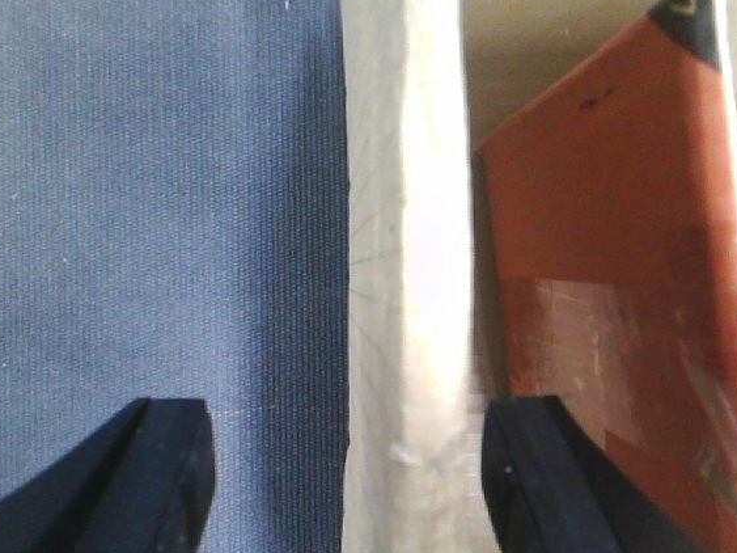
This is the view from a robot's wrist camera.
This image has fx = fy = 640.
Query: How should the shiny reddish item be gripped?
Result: Grip it gently by its sides, in case it dents or slips.
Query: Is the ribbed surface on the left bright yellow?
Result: No, it's dark blue.
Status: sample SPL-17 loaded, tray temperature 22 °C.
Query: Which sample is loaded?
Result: SPL-17.
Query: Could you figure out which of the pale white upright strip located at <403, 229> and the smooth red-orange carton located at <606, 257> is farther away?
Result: the smooth red-orange carton
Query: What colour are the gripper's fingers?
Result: Black.
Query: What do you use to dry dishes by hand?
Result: A tea towel.
